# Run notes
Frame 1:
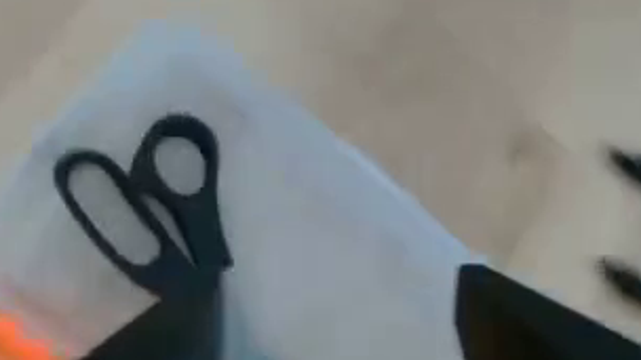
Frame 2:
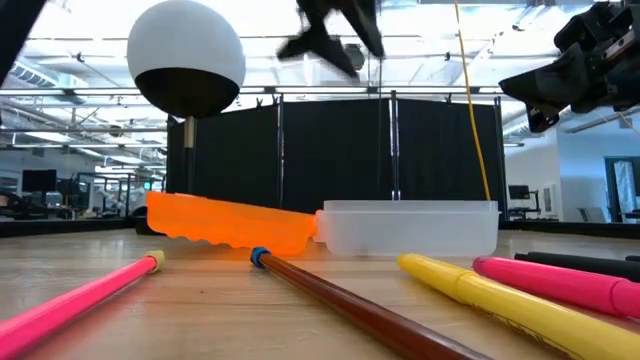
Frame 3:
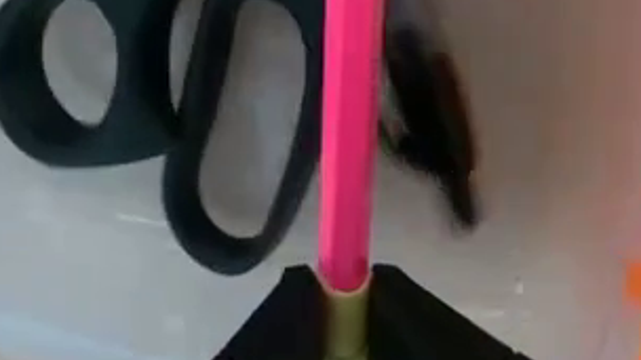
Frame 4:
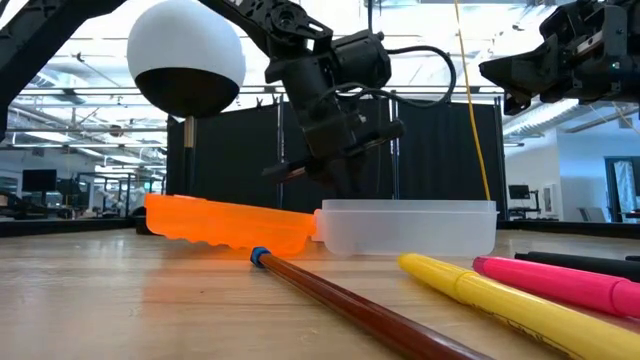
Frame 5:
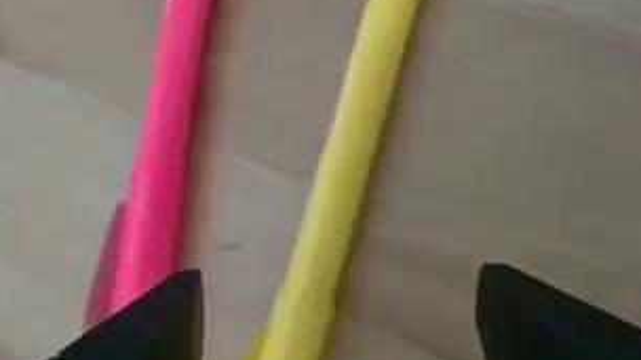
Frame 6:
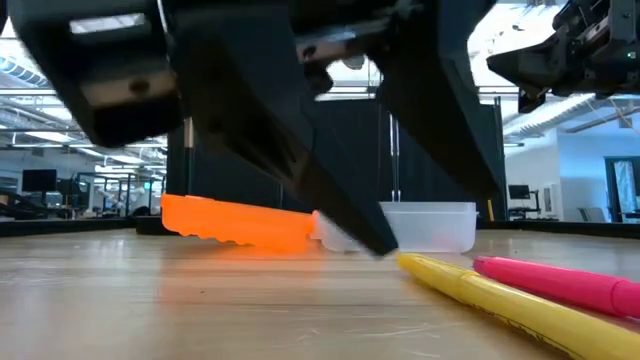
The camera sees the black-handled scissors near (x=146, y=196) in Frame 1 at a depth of 29.6 cm.
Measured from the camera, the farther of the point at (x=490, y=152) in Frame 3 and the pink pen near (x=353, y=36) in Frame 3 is the point at (x=490, y=152) in Frame 3.
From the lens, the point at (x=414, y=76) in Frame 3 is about 11.6 cm away.
